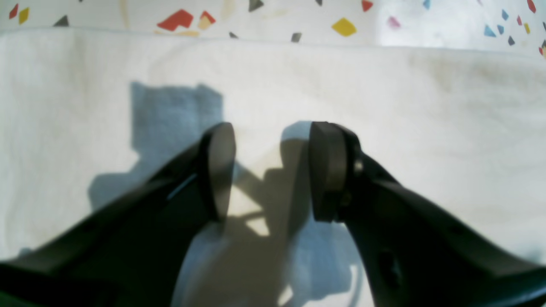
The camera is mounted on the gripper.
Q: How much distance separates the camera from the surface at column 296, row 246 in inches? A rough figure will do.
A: Seen from the camera, the surface at column 296, row 246 lies at a depth of 5 inches.
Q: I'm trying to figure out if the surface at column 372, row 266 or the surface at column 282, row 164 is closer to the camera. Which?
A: Between the surface at column 372, row 266 and the surface at column 282, row 164, the one more in the foreground is the surface at column 372, row 266.
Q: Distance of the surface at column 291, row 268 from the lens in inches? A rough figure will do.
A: The distance from the camera to the surface at column 291, row 268 is 5 inches.
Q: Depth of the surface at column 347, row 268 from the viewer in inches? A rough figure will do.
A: By my estimate, the surface at column 347, row 268 is 5 inches from the camera.
